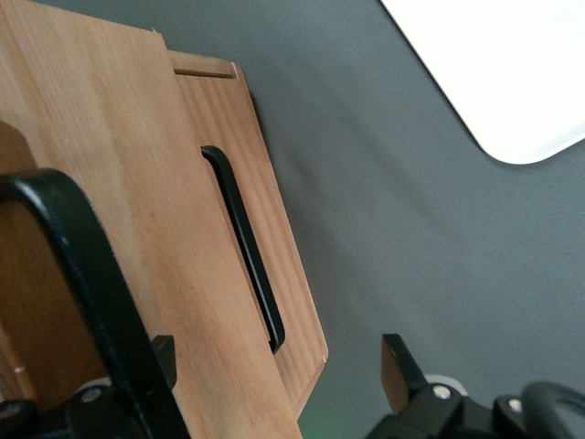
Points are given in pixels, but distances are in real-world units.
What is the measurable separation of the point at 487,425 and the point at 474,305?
0.900 ft

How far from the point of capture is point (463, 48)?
276 millimetres

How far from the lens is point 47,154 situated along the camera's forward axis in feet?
0.413

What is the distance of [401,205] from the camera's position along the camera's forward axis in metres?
0.334

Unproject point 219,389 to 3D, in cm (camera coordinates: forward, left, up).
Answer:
(17.6, 3.9, -8.5)

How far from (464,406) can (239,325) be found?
0.133 m

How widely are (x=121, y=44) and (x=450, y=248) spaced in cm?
29.9

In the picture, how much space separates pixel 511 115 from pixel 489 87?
0.028 meters

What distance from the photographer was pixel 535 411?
0.276 ft

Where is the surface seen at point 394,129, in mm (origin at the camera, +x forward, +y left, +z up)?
(316, -88, 81)

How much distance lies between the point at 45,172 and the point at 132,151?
0.233ft

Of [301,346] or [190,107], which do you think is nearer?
[190,107]

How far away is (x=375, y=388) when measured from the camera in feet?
1.342

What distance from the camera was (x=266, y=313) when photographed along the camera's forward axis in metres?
0.265

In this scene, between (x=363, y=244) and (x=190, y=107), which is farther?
(x=363, y=244)

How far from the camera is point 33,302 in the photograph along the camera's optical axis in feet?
0.400

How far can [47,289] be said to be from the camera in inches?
4.93

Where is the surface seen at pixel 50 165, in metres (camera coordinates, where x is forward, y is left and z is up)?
(0.126, 0.089, 0.020)

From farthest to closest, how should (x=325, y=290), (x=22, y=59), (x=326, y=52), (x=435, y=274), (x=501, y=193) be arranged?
(x=325, y=290) → (x=435, y=274) → (x=326, y=52) → (x=501, y=193) → (x=22, y=59)

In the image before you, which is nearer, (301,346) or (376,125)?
(376,125)

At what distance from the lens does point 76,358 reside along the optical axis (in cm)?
12.9

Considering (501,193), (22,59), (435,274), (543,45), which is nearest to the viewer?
(22,59)

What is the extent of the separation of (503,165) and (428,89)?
3.52 inches
